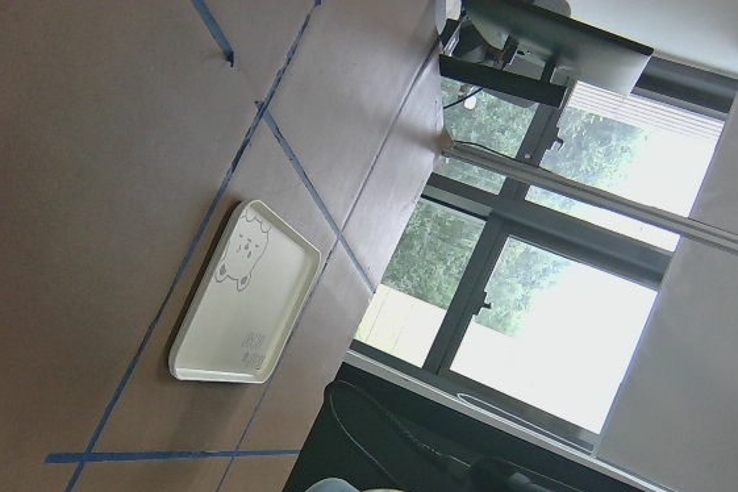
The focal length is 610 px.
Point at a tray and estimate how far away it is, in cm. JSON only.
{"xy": [262, 269], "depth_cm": 79.5}
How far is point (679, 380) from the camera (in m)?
2.314
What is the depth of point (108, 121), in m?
0.451
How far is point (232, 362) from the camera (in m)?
0.825
